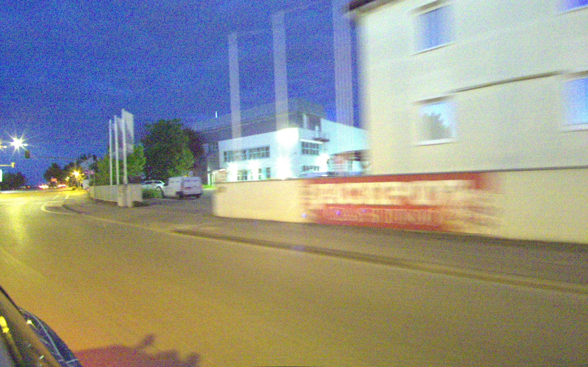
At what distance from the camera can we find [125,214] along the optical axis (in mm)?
17728

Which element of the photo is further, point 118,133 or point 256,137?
point 256,137

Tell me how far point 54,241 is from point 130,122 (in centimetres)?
1593

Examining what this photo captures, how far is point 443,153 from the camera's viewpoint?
9583 mm

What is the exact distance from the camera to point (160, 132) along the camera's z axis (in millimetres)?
47321

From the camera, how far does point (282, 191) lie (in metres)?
10.6

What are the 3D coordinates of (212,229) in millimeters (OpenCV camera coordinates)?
(-2670, 1591, 10629)

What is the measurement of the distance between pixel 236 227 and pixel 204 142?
52066mm

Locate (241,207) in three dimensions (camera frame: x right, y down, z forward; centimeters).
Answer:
(-189, 96, 1196)

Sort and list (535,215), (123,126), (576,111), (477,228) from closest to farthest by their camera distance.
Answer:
(535,215) → (477,228) → (576,111) → (123,126)

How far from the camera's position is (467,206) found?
710 centimetres

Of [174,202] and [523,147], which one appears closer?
[523,147]

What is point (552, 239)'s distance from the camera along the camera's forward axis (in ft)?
20.4

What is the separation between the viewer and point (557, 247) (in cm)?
603

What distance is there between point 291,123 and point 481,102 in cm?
3791

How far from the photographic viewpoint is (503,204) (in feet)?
21.9

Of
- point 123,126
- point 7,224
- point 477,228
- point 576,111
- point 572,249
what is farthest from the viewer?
point 123,126

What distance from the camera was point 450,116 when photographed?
31.7ft

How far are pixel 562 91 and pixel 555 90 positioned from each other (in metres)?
0.16

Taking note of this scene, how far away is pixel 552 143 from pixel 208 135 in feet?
184

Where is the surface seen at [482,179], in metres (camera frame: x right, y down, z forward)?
(4.37, -0.07, 6.91)

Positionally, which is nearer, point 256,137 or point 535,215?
point 535,215

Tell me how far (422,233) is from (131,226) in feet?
38.1
